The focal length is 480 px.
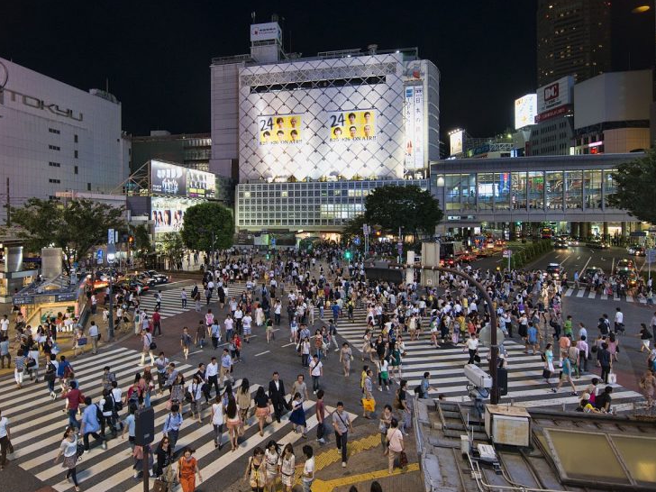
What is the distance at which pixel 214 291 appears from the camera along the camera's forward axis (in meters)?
37.2

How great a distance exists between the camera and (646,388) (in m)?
15.9

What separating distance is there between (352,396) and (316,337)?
366cm

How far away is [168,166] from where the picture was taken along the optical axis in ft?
212

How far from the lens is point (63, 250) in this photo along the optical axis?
41520 millimetres

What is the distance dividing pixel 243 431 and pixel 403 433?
4.47 meters

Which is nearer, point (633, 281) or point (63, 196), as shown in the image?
point (633, 281)

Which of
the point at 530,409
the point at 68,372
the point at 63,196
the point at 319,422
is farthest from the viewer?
the point at 63,196

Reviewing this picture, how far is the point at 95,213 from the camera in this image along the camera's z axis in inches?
1752

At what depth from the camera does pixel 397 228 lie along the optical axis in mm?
68324

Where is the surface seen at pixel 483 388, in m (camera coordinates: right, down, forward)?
(3.07, 2.83, 9.44)

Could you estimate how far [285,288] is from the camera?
37868 mm

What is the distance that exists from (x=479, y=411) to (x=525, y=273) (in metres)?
36.6

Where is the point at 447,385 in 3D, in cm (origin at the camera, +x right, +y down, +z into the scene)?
(432, 506, 1731)

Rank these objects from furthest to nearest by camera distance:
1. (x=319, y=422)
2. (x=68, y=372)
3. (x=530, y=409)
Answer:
(x=68, y=372), (x=319, y=422), (x=530, y=409)

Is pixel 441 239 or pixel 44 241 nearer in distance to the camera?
pixel 44 241

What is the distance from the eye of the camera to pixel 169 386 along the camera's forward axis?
626 inches

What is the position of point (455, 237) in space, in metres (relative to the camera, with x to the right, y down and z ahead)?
(20.58, -1.36, 77.48)

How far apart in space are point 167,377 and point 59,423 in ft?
10.9

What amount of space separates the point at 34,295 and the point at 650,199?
4453 centimetres

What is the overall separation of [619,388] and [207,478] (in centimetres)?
1438

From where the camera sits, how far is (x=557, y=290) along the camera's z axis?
96.3ft

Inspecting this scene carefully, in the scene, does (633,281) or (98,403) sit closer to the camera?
(98,403)
